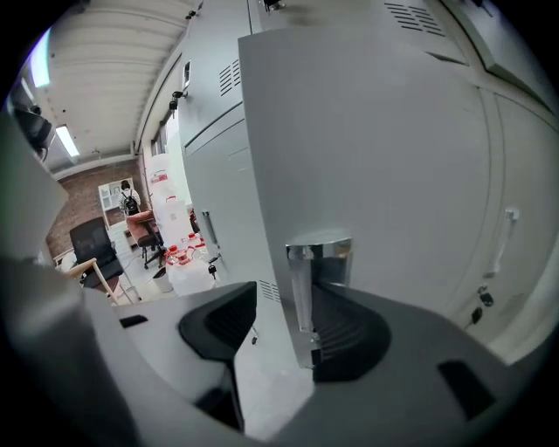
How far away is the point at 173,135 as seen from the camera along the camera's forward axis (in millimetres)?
1869

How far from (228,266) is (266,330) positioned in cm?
28.2

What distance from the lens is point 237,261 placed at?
0.311 m

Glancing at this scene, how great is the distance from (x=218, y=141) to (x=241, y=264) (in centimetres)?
27.6

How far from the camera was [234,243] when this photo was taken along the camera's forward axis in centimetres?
29.0

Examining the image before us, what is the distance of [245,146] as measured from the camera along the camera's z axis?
191mm

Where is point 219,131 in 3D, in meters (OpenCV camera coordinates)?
(-0.117, -0.165, 0.206)

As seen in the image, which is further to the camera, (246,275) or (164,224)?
(164,224)

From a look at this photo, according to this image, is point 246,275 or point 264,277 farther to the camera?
point 246,275

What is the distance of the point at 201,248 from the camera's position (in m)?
0.886

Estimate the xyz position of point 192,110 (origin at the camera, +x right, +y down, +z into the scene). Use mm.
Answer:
(-214, -261, 224)

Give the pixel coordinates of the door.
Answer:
(368, 131)

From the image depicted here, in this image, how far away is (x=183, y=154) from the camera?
0.290 m

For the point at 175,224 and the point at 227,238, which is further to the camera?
the point at 175,224

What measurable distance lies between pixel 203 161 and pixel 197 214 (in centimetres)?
15.4

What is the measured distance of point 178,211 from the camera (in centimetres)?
110.1

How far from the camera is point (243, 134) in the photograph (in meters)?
0.186

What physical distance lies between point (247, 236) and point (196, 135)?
26.2 centimetres
